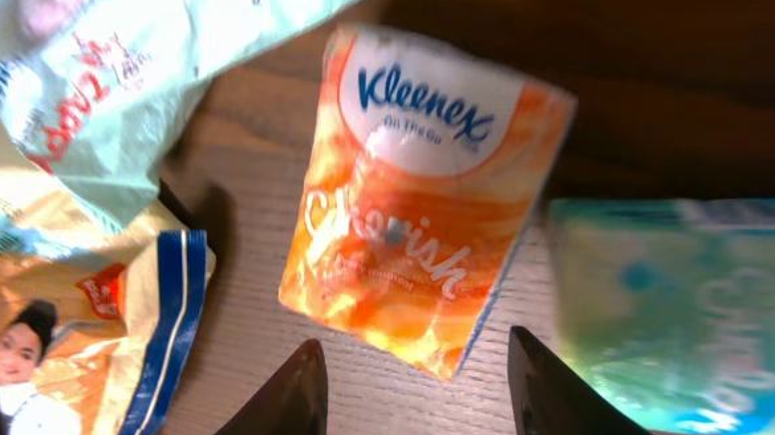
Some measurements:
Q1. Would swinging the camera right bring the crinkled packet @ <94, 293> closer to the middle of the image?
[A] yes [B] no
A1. B

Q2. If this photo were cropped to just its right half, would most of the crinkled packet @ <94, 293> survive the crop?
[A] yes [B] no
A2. B

